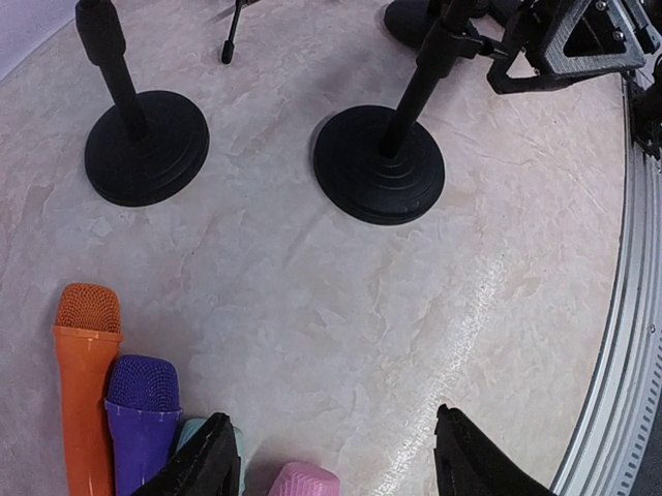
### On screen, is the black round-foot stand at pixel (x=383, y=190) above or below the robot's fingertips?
above

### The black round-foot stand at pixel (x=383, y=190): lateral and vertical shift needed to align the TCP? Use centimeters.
3.9 centimeters to the right, then 0.5 centimeters up

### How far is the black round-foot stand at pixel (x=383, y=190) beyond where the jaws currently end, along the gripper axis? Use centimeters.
20.6 centimeters

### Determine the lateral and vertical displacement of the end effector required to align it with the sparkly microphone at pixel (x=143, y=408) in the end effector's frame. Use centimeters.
10.6 centimeters to the left, then 6.8 centimeters down

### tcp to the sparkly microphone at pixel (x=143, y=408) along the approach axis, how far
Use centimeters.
5.3 centimeters

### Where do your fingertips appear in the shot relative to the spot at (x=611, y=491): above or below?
above

